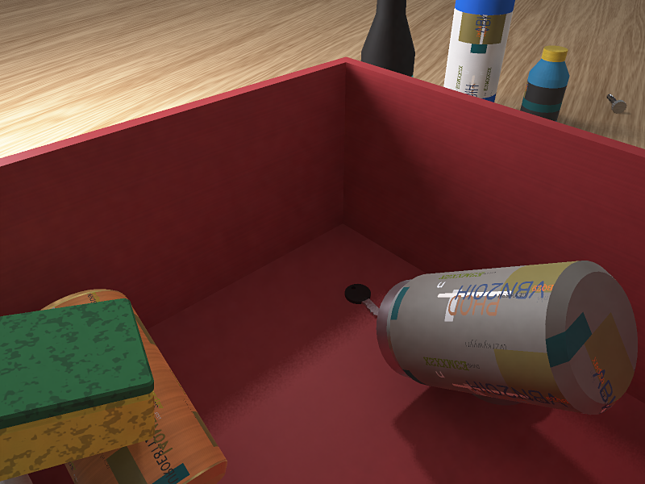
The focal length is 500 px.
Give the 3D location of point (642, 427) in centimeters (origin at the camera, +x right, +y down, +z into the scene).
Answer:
(21.3, 12.3, 33.1)

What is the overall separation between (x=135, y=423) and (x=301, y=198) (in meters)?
0.290

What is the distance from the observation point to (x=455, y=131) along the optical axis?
14.56 inches

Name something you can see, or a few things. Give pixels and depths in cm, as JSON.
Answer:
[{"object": "bottle", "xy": [547, 84], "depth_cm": 66.5}, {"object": "jar", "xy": [515, 334], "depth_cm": 24.1}, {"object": "key", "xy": [361, 297], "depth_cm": 43.0}, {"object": "bolt", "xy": [617, 104], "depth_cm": 75.1}]

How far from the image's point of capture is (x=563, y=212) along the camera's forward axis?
332mm

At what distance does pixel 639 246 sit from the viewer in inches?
11.97

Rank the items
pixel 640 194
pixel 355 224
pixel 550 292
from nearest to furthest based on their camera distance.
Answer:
pixel 550 292, pixel 640 194, pixel 355 224

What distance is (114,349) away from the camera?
0.686 feet

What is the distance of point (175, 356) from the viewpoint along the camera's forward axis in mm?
383

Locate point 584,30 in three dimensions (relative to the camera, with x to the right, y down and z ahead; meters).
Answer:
(0.604, -0.487, 1.147)

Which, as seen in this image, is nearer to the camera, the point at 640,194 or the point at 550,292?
the point at 550,292

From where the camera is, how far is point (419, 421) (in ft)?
1.103

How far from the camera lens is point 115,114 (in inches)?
30.45

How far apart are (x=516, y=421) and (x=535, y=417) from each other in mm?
14

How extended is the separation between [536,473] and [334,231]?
283 millimetres

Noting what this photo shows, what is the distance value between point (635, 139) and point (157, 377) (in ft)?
2.312

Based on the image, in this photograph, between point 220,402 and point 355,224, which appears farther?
point 355,224

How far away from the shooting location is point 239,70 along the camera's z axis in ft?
3.072
